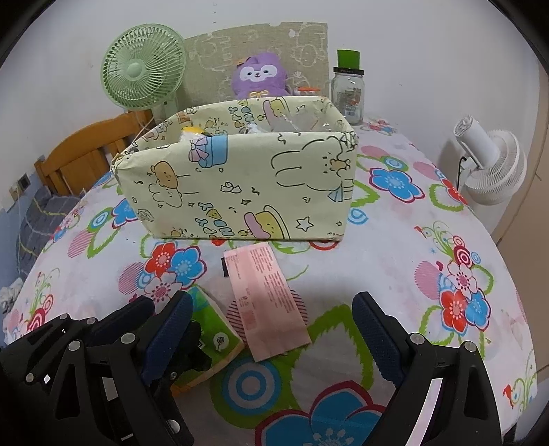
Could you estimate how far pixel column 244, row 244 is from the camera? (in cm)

19.0 centimeters.

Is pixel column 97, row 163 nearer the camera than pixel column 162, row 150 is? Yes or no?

No.

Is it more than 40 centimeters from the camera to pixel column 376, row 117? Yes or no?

Yes.

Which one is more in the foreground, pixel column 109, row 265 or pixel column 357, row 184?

Pixel column 109, row 265.

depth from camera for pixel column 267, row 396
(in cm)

9.6 centimeters.

